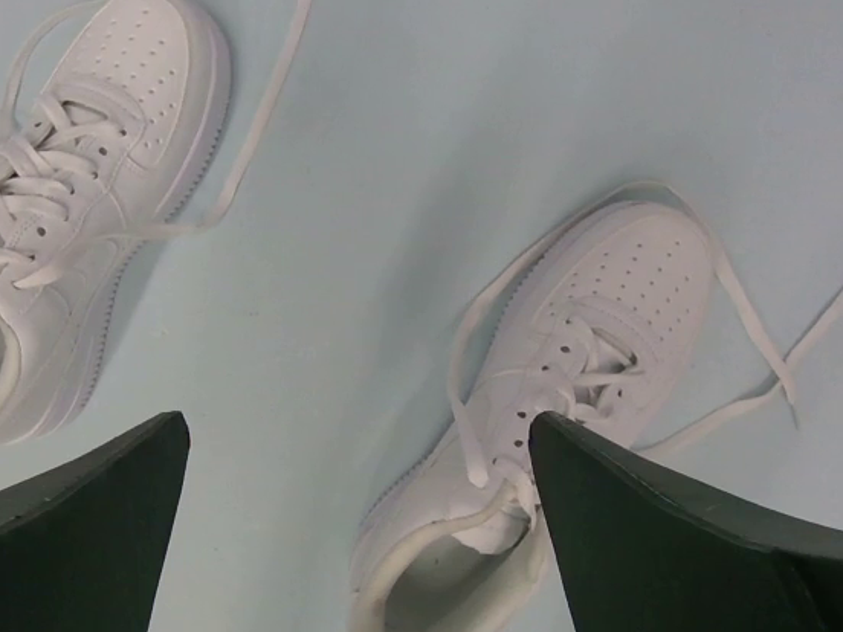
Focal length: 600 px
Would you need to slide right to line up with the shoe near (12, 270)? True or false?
False
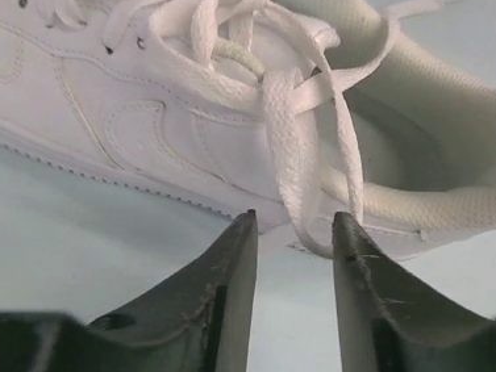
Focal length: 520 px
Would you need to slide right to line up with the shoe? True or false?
False
